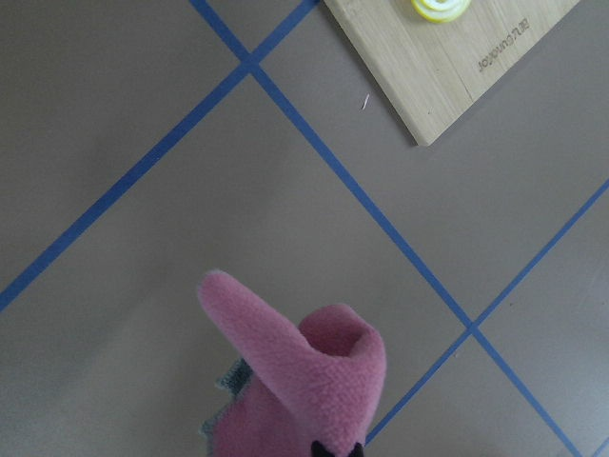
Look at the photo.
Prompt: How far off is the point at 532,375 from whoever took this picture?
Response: 59.3 centimeters

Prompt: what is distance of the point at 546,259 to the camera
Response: 54.3 centimeters

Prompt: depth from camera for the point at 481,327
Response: 53.4 centimeters

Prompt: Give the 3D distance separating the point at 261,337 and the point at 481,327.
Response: 44.2 centimeters

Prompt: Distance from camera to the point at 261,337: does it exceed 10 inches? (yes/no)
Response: no

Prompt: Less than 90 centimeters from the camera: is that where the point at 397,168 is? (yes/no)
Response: yes

